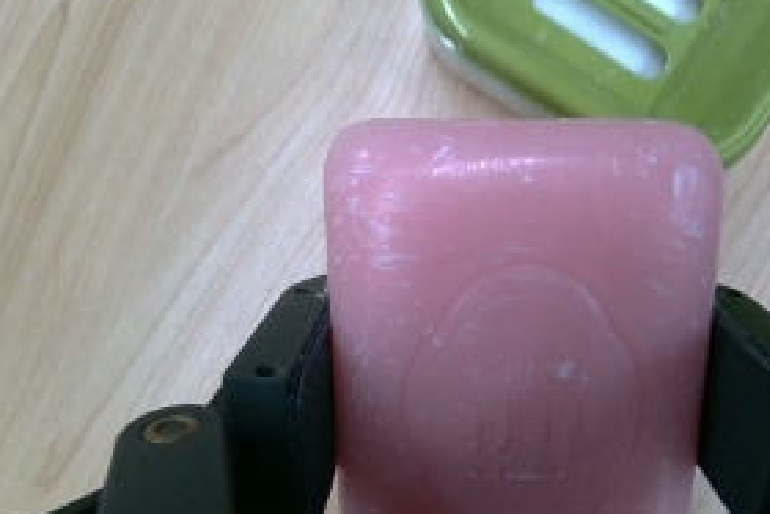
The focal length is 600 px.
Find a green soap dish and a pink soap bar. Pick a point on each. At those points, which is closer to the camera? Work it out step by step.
Green soap dish: pixel (672, 50), depth ≈ 16.4 cm
Pink soap bar: pixel (523, 232), depth ≈ 7.2 cm
Comparison: 7.2 < 16.4
Closer to the camera: pink soap bar
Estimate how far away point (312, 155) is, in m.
0.181
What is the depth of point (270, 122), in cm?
18.0
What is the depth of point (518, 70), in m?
0.142
